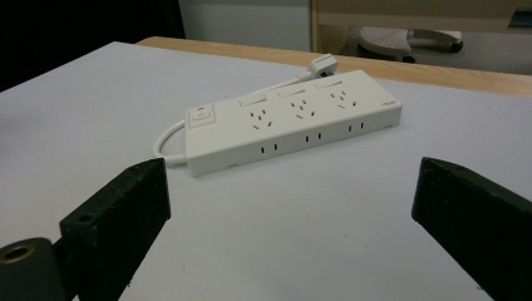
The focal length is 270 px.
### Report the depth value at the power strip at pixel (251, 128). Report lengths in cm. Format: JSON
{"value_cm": 26.2}

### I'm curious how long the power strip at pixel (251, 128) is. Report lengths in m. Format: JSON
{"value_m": 0.209}

